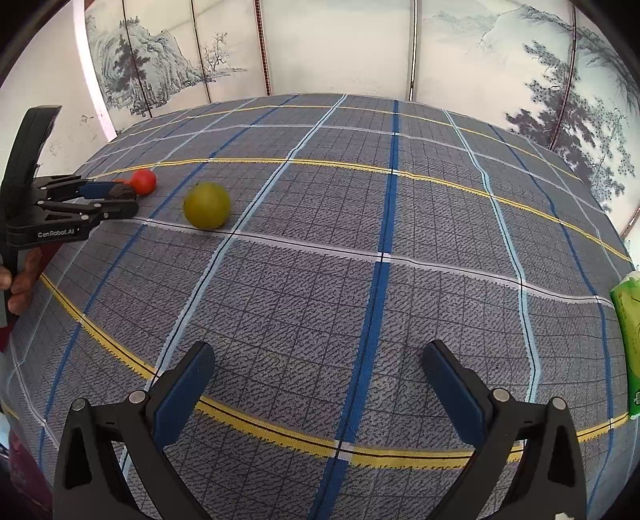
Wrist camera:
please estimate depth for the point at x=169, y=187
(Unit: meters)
0.223 meters.
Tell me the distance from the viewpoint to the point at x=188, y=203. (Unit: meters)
About 0.154 meters from the camera.
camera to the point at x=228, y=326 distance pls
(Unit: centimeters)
That's 12.5 centimeters.
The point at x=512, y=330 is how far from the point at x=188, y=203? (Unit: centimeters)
I'd say 22.9 centimeters.
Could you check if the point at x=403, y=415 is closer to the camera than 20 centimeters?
Yes.
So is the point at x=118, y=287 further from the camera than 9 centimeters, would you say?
Yes.
